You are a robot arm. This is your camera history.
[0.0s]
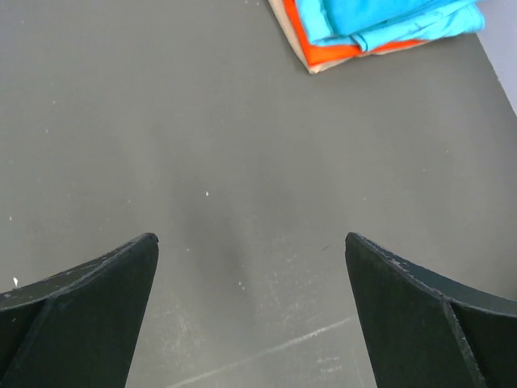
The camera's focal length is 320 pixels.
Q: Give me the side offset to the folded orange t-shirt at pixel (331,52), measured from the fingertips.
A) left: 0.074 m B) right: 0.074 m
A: B
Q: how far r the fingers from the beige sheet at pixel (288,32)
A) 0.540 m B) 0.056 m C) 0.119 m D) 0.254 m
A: D
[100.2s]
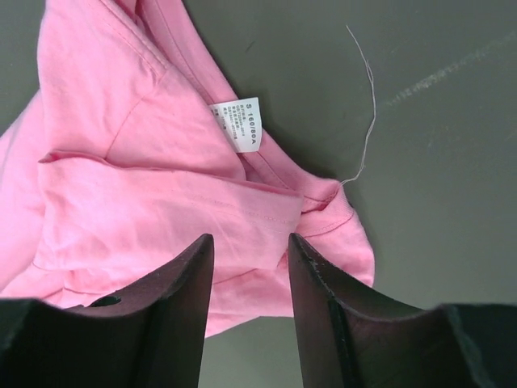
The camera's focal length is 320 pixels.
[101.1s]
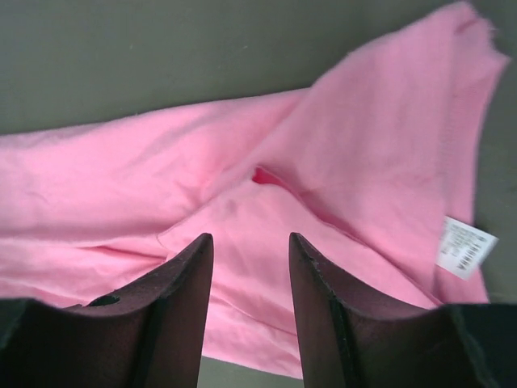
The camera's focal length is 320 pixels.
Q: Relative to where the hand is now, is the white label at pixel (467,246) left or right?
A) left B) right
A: B
